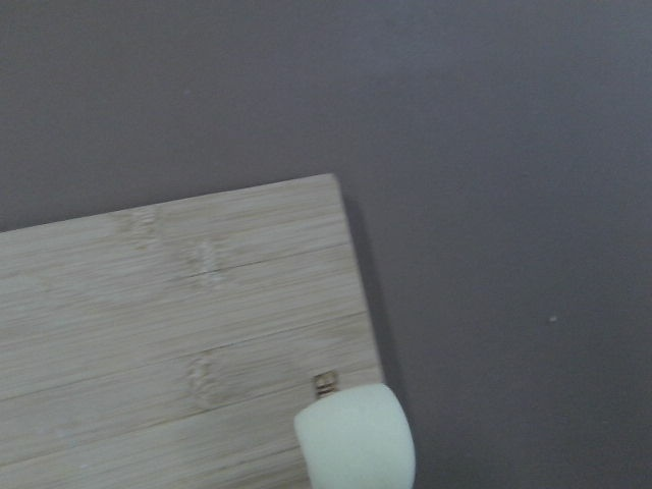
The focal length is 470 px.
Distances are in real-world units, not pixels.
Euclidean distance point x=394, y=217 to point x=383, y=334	57 millimeters
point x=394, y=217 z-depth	231 millimeters
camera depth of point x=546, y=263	241 millimeters
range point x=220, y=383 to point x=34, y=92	158 millimeters
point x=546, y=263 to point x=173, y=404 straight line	188 millimeters
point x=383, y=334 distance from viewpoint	217 millimeters
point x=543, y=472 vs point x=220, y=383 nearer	Point x=220, y=383
